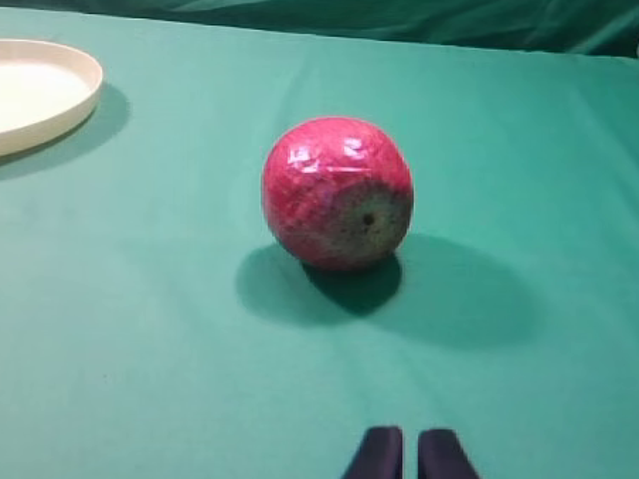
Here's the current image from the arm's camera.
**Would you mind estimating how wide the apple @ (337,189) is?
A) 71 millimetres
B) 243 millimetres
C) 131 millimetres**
A)

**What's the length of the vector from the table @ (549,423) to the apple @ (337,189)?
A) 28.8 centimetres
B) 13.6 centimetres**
B)

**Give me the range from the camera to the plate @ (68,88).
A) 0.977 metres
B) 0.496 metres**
B)

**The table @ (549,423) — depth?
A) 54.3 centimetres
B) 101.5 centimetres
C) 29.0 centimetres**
C)

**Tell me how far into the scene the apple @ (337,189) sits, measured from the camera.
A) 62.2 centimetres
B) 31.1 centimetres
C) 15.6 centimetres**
B)

